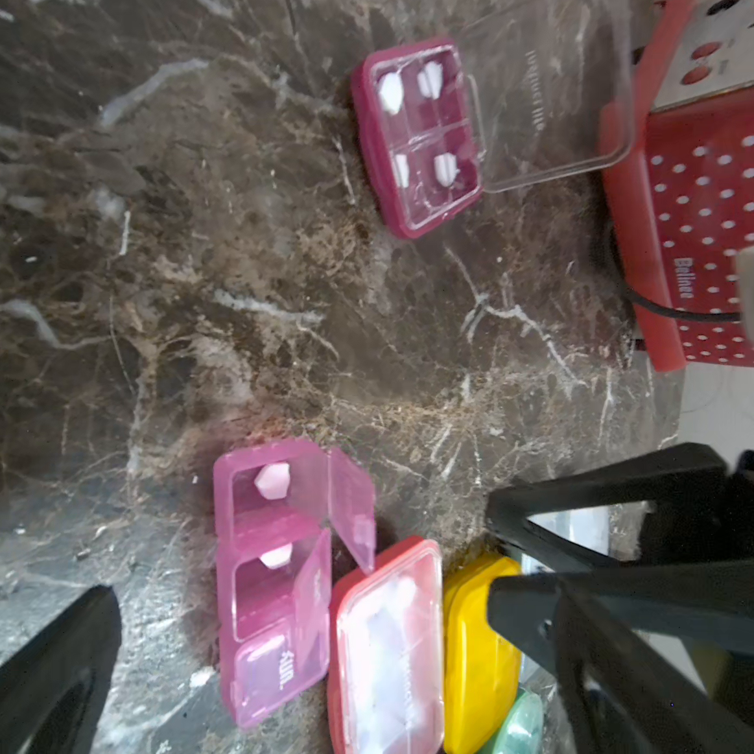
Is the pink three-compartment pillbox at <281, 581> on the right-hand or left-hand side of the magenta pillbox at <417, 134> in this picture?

left

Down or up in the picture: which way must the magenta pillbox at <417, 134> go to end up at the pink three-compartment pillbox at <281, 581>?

down

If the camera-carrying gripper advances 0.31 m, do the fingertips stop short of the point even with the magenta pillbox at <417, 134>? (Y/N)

N

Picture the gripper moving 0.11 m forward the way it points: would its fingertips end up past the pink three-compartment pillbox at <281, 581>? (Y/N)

Y

